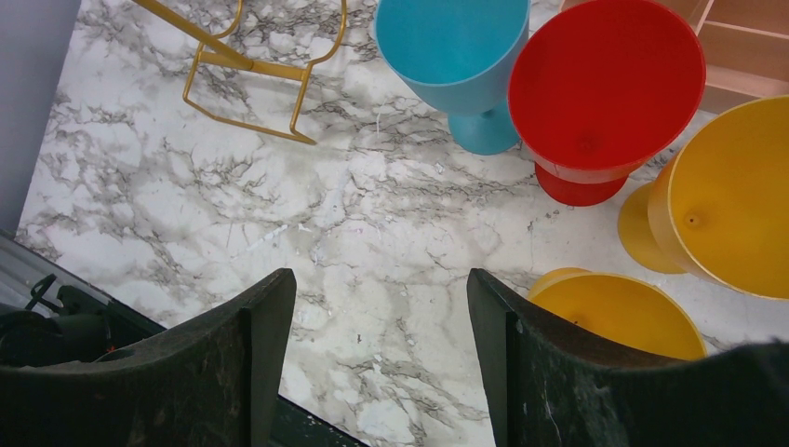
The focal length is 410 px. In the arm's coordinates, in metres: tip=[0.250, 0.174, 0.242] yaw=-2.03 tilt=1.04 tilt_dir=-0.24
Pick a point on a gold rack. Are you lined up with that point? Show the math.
Gold rack: at (225, 58)
Where the gripper would land if lowered straight down: (481, 275)
Offset right in the image ≈ -0.248 m
Offset up in the image ≈ 0.228 m
Image right, in the arm's axes = (cos(yaw), sin(yaw)) = (cos(-2.03), sin(-2.03)) = (-0.443, -0.896)
Image up, in the arm's axes = (-sin(yaw), cos(yaw)) = (0.896, -0.443)
Move = offset right * image right + offset up * image up = -0.248 * (-0.443, -0.896) + 0.228 * (0.896, -0.443) = (0.314, 0.121) m
Goal = tip + move = (0.250, 0.174) + (0.314, 0.121) = (0.564, 0.295) m
Length of the move = sqrt(0.314^2 + 0.121^2) = 0.337 m
Lined up (within 0.02 m)? 0.337 >= 0.02, so no
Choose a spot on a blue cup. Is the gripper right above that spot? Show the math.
Blue cup: at (450, 41)
Where the gripper would land if lowered straight down: (481, 275)
Offset right in the image ≈ 0.004 m
Offset up in the image ≈ 0.157 m
Image right, in the arm's axes = (cos(yaw), sin(yaw)) = (cos(-2.03), sin(-2.03)) = (-0.443, -0.896)
Image up, in the arm's axes = (-sin(yaw), cos(yaw)) = (0.896, -0.443)
Move = offset right * image right + offset up * image up = 0.004 * (-0.443, -0.896) + 0.157 * (0.896, -0.443) = (0.139, -0.073) m
Goal = tip + move = (0.250, 0.174) + (0.139, -0.073) = (0.389, 0.101) m
Length of the move = sqrt(0.139^2 + (-0.073)^2) = 0.157 m
Lined up (within 0.02 m)? 0.157 >= 0.02, so no
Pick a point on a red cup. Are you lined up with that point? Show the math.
Red cup: at (609, 72)
Where the gripper would land if lowered straight down: (481, 275)
Offset right in the image ≈ 0.094 m
Offset up in the image ≈ 0.107 m
Image right, in the arm's axes = (cos(yaw), sin(yaw)) = (cos(-2.03), sin(-2.03)) = (-0.443, -0.896)
Image up, in the arm's axes = (-sin(yaw), cos(yaw)) = (0.896, -0.443)
Move = offset right * image right + offset up * image up = 0.094 * (-0.443, -0.896) + 0.107 * (0.896, -0.443) = (0.054, -0.132) m
Goal = tip + move = (0.250, 0.174) + (0.054, -0.132) = (0.304, 0.042) m
Length of the move = sqrt(0.054^2 + (-0.132)^2) = 0.143 m
Lined up (within 0.02 m)? 0.143 >= 0.02, so no
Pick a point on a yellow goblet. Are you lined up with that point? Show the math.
Yellow goblet: at (705, 218)
Where the gripper would land if lowered straight down: (481, 275)
Offset right in the image ≈ 0.154 m
Offset up in the image ≈ 0.035 m
Image right, in the arm's axes = (cos(yaw), sin(yaw)) = (cos(-2.03), sin(-2.03)) = (-0.443, -0.896)
Image up, in the arm's axes = (-sin(yaw), cos(yaw)) = (0.896, -0.443)
Move = offset right * image right + offset up * image up = 0.154 * (-0.443, -0.896) + 0.035 * (0.896, -0.443) = (-0.037, -0.153) m
Goal = tip + move = (0.250, 0.174) + (-0.037, -0.153) = (0.213, 0.021) m
Length of the move = sqrt((-0.037)^2 + (-0.153)^2) = 0.157 m
Lined up (within 0.02 m)? 0.157 >= 0.02, so no
